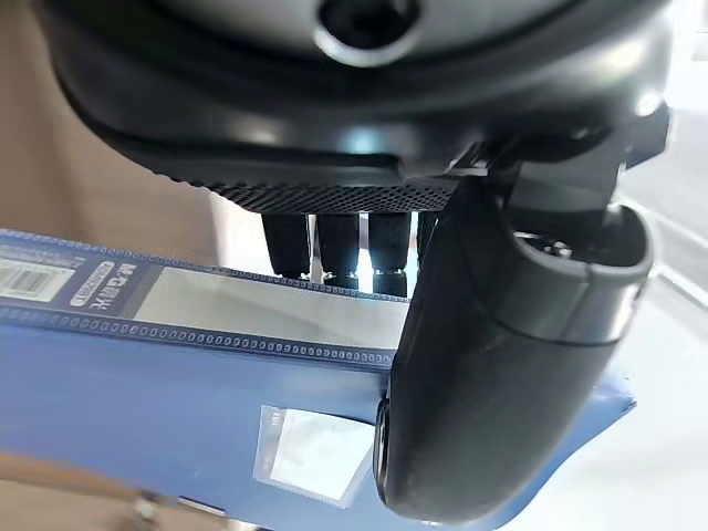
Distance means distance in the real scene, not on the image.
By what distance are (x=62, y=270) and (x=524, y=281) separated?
149mm

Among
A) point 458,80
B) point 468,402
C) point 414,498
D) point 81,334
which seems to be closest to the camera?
point 458,80

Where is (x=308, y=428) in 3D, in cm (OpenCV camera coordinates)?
(-2.3, 5.6, 12.5)

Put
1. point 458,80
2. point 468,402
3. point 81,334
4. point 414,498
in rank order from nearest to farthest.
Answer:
point 458,80 < point 468,402 < point 414,498 < point 81,334

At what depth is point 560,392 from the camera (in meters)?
0.063

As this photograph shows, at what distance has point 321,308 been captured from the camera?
0.116 m

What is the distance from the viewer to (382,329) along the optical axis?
4.24 inches

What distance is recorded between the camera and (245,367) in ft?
0.348

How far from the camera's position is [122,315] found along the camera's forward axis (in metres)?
0.112

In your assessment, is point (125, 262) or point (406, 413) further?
point (125, 262)

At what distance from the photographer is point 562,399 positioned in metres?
0.064

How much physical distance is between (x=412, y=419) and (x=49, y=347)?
0.405 feet

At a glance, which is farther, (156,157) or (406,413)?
(406,413)

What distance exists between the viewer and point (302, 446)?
0.457 ft

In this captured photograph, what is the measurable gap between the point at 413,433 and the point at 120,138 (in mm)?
83

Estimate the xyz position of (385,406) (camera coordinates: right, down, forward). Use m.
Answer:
(0.004, 0.037, 0.098)

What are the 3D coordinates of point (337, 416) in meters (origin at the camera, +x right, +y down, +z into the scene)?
(-0.011, 0.047, 0.114)

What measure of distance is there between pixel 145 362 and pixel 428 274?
101mm

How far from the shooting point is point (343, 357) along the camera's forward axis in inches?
3.87

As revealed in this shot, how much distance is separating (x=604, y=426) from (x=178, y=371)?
6.01 inches

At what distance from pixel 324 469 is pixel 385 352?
0.087m

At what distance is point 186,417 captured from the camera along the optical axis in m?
0.130
